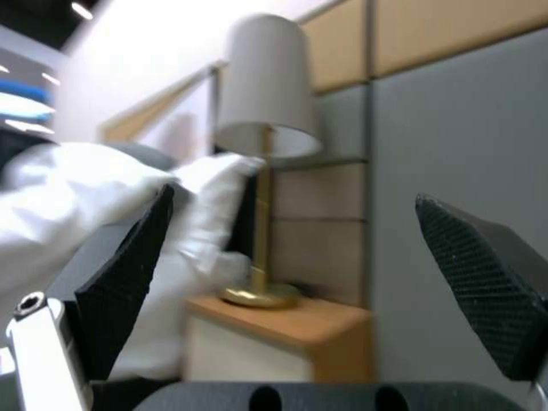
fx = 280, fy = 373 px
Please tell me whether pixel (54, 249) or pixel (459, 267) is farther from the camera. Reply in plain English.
Of pixel (54, 249) and pixel (459, 267), the one sitting further away is pixel (54, 249).

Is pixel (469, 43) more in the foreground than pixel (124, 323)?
no

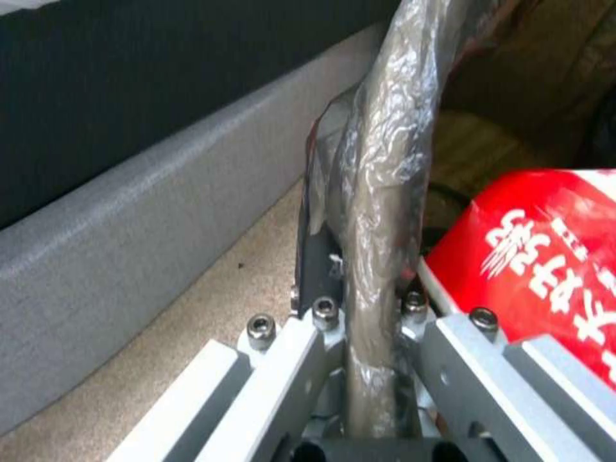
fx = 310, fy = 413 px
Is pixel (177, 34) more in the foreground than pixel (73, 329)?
yes

